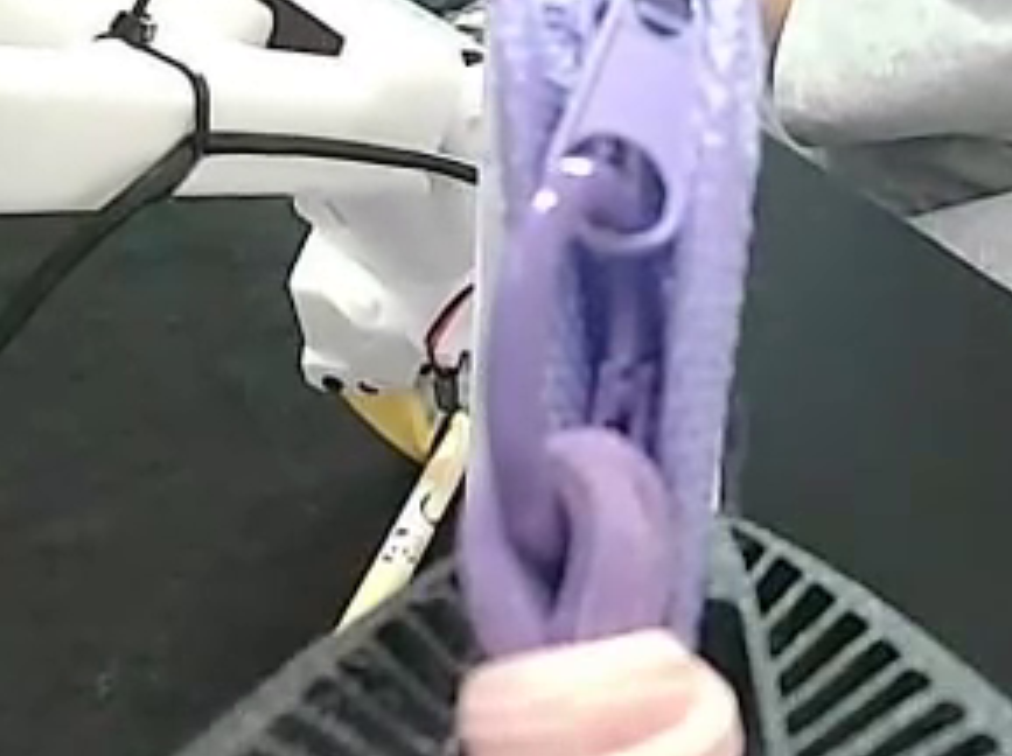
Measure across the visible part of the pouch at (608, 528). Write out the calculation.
True size: about 1.7 cm
Edges: (462, 527), (704, 529)
Size in pixels = sqrt((704 - 462)^2 + (529 - 527)^2) = 242 px
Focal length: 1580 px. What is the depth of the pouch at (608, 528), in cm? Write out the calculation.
Distance from the camera = focal length * true size / size in pixels = 1580 * 1.7 / 242 = 11.1 cm
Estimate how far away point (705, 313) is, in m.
0.11
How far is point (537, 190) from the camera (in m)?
0.11
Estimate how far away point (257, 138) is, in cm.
32.1
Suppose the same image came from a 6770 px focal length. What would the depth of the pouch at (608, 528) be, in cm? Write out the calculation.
Distance from the camera = focal length * true size / size in pixels = 6770 * 1.7 / 242 = 47.6 cm
